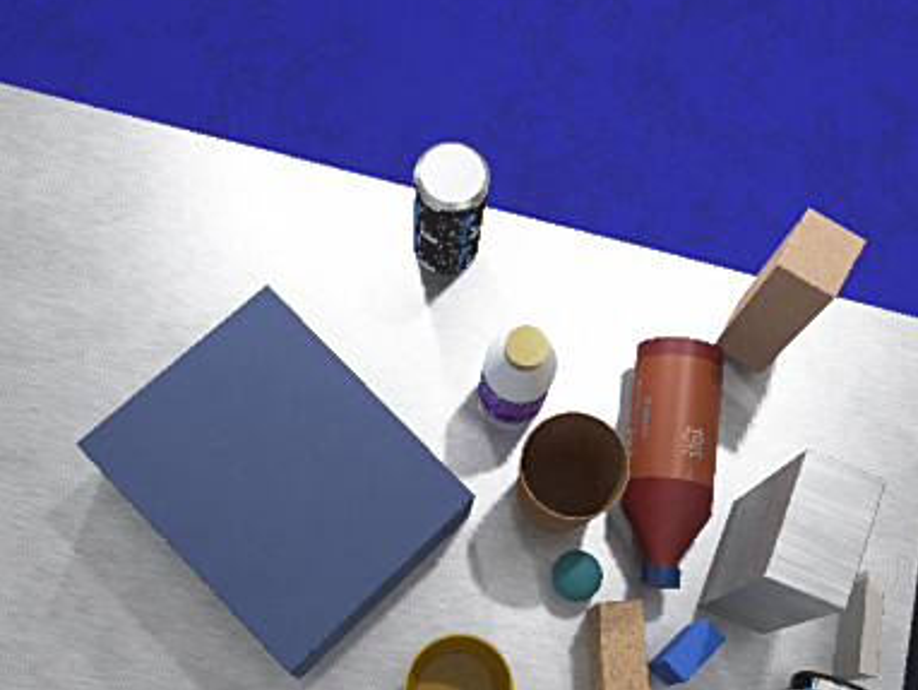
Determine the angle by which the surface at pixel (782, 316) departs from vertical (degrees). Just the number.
0
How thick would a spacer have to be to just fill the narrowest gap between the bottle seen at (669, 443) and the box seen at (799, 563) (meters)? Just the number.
0.018
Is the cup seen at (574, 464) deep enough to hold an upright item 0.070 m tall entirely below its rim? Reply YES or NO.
YES
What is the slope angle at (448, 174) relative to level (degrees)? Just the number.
0
